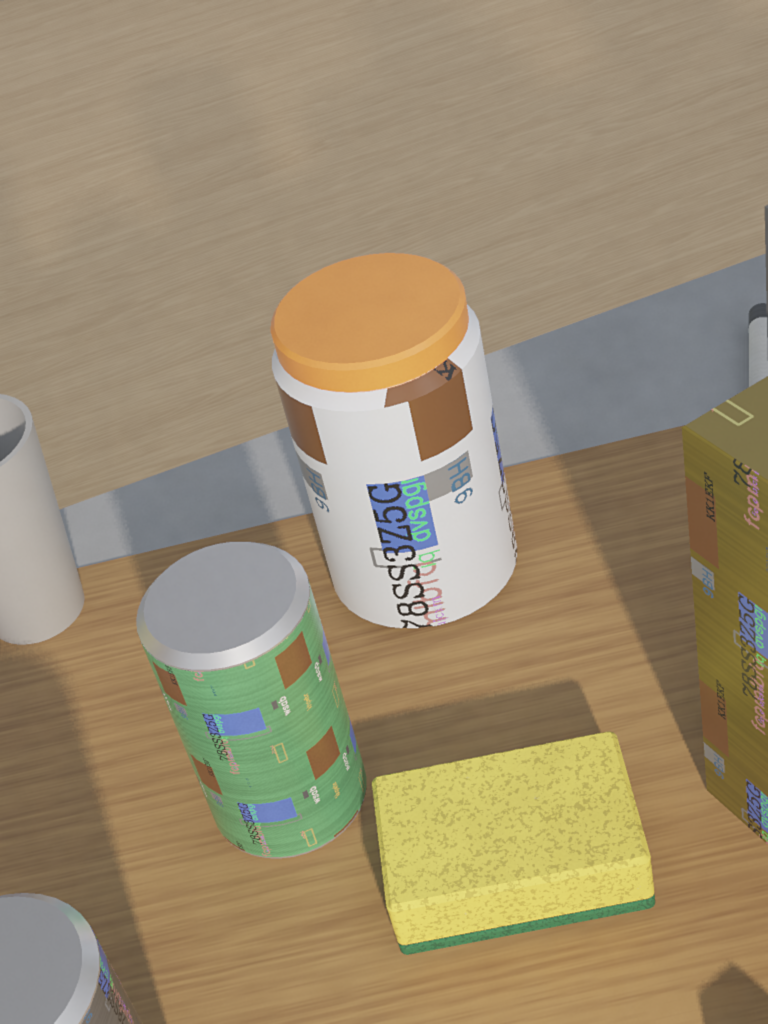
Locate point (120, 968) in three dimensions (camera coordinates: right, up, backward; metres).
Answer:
(-0.103, -0.178, -0.605)

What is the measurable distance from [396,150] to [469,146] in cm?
12.9

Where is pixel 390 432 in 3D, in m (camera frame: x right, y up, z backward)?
(0.003, 0.032, -0.630)

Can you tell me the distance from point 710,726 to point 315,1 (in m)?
2.875

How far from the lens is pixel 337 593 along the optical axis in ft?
2.392

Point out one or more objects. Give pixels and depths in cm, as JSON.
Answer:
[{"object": "jar", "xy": [396, 437], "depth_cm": 63.1}, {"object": "sponge", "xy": [511, 843], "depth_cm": 57.7}]

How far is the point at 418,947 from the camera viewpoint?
1.911ft

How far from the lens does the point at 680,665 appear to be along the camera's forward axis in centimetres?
66.8

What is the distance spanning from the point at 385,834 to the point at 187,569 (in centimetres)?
12.6

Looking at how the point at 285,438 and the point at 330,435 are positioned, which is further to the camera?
the point at 285,438

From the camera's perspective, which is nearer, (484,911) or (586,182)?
(484,911)

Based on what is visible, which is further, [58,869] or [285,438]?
[285,438]

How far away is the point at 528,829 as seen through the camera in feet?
1.904

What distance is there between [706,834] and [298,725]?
6.50 inches

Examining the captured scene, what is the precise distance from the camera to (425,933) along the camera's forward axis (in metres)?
0.577

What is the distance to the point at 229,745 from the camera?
0.579m

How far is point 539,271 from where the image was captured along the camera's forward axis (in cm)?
231.9

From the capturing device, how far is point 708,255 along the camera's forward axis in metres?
2.271
